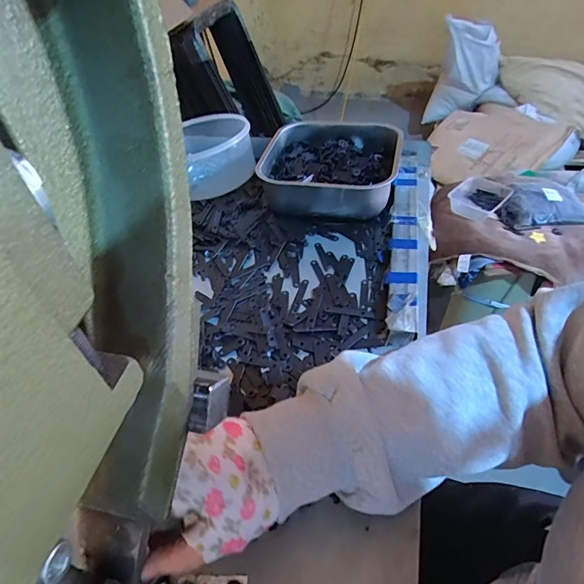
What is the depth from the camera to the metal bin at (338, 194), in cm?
59.4
